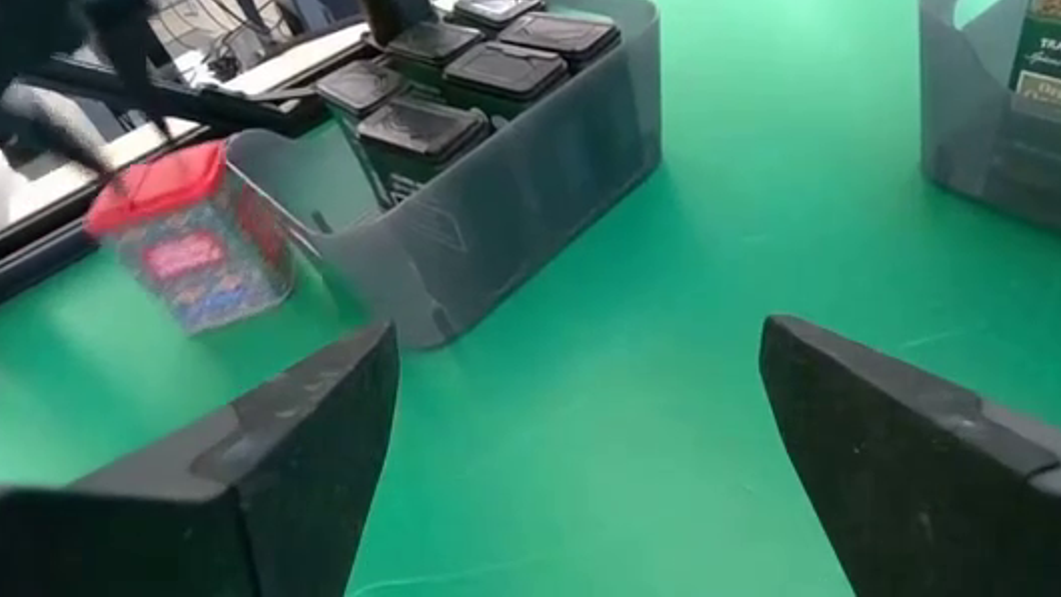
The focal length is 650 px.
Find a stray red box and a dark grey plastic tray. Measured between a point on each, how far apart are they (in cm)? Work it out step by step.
Stray red box: at (191, 227), depth ≈ 30.9 cm
Dark grey plastic tray: at (435, 257), depth ≈ 26.4 cm
Offset in the image plane ≈ 12.5 cm
Depth offset = 30.9 − 26.4 = 4.5 cm
Straight-line distance = √(offset in the image plane² + depth offset²) = √(12.5² + 4.5²) = 13.3 cm
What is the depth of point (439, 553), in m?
0.222
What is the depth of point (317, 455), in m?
0.071
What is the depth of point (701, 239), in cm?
30.1
